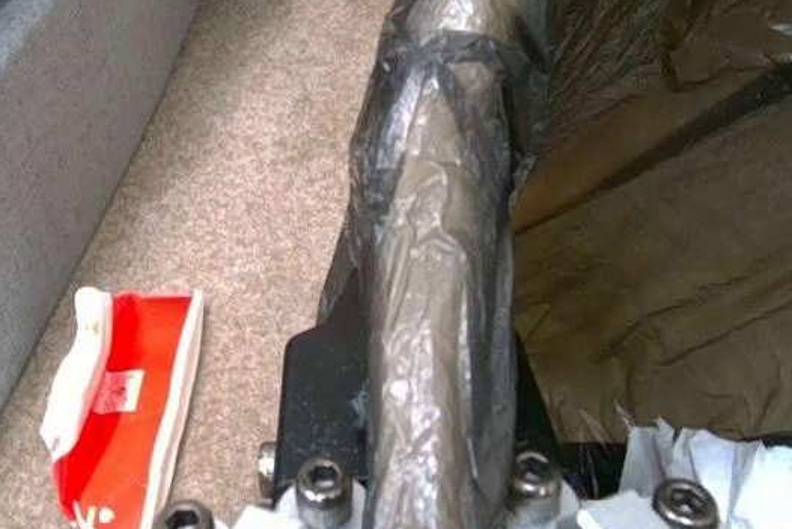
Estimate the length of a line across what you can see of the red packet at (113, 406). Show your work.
True size ≈ 9.9 cm
Edges: (50, 392), (184, 423)
Size in the image = √((184 − 50)² + (423 − 392)²) = 138 px
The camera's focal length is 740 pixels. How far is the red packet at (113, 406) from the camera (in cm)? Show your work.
Distance from the camera = focal length × true size ÷ size in the image = 740 × 9.9 ÷ 138 = 53.1 cm
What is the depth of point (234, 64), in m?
0.772
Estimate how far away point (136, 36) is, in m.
0.685
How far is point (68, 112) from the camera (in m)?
0.601
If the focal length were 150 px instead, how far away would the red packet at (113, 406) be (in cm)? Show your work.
Distance from the camera = focal length × true size ÷ size in the image = 150 × 9.9 ÷ 138 = 10.8 cm
